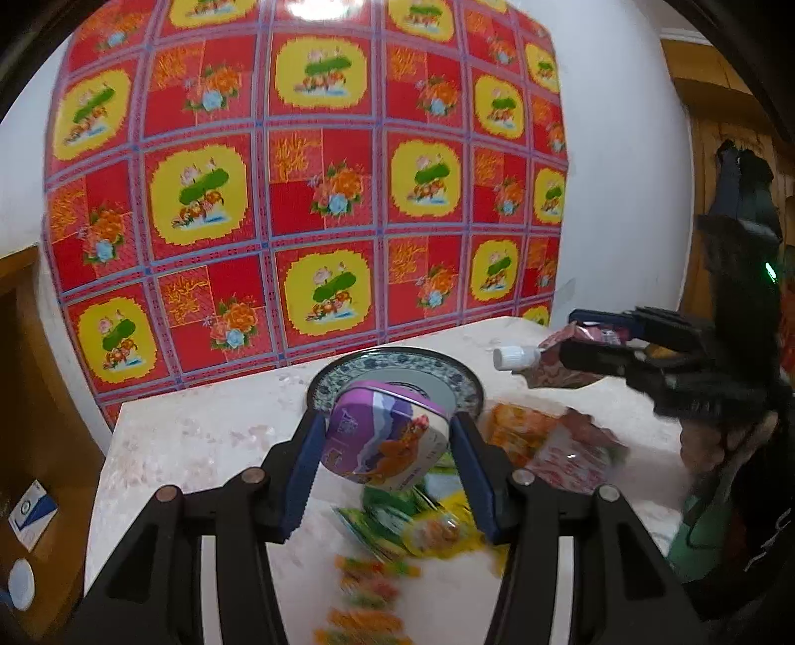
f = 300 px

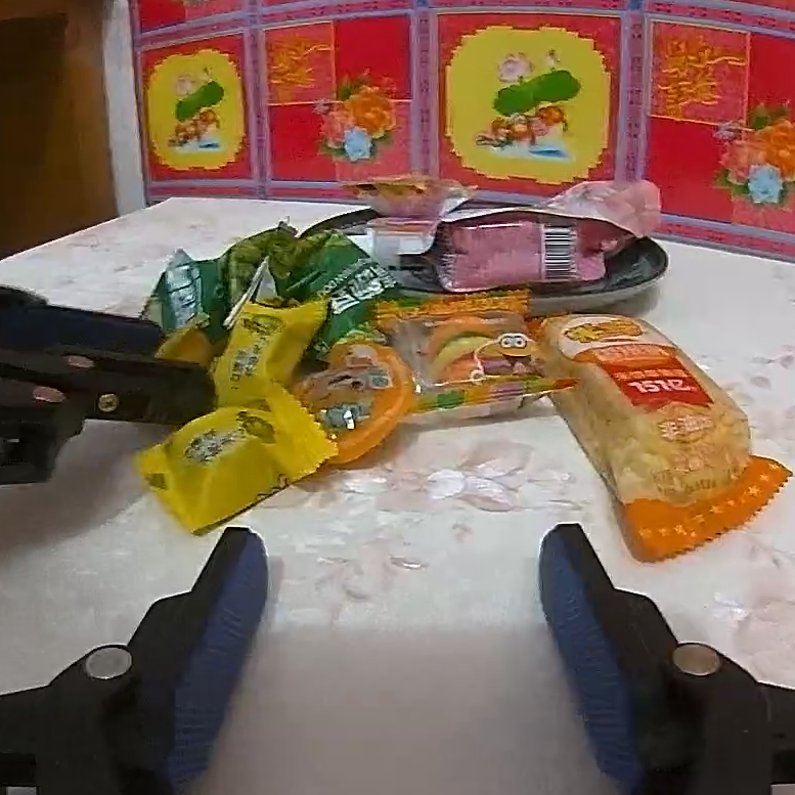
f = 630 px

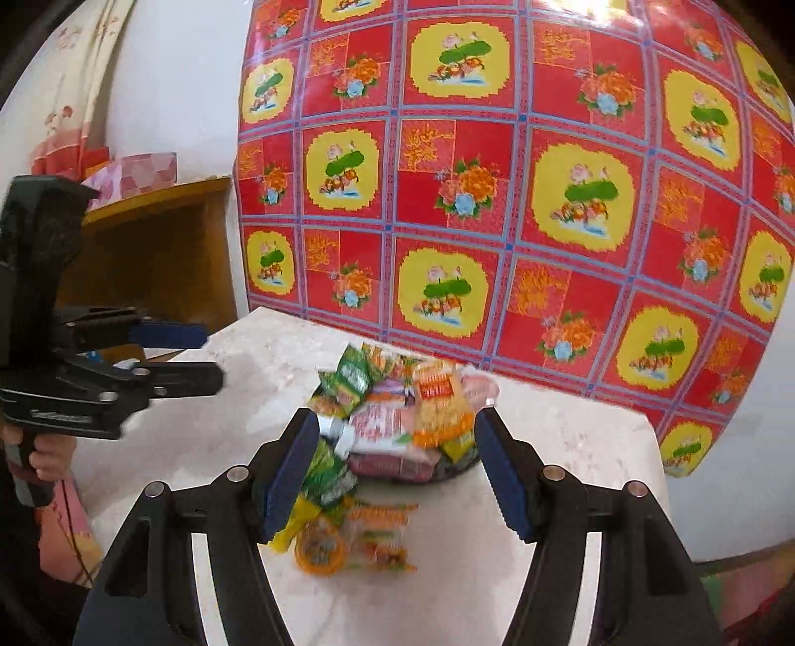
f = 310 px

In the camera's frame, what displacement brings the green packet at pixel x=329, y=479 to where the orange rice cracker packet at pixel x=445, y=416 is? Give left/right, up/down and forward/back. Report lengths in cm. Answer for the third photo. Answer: right by 8.3 centimetres / up by 3.8 centimetres / forward by 3.1 centimetres
